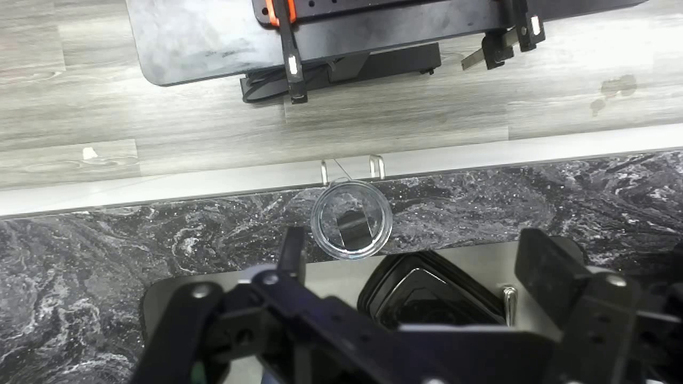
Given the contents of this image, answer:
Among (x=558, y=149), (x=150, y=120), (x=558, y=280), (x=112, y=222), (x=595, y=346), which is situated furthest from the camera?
(x=150, y=120)

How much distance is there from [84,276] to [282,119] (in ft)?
2.979

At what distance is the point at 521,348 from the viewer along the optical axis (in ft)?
0.294

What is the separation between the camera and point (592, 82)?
130.5cm

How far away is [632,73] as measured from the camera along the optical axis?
1.305 m

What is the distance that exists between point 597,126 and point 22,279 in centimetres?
155.7

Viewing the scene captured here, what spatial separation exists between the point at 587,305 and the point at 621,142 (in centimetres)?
48.7

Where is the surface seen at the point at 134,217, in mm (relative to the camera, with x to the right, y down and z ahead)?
(-226, 26, 427)

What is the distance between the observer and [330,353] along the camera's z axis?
0.087 metres

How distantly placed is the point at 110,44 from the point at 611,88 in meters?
1.623

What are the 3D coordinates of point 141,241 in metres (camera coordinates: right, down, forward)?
(-0.220, 0.053, 0.431)

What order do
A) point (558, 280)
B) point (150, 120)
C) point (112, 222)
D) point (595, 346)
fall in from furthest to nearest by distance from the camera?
point (150, 120), point (112, 222), point (558, 280), point (595, 346)

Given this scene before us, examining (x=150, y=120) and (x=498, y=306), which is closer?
(x=498, y=306)

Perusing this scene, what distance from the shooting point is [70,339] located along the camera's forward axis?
44.1 cm

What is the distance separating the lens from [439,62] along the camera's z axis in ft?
3.918

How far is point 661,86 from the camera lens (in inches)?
51.94

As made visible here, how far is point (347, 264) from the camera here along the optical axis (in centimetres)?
58.6

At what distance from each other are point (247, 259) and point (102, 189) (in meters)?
0.222

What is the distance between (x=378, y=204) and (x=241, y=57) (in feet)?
0.746

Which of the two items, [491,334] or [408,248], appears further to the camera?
[408,248]

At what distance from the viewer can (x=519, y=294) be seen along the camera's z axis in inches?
23.99

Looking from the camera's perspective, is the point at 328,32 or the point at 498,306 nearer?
the point at 328,32

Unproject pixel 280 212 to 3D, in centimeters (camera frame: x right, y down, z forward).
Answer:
(-6.7, 2.0, 43.3)
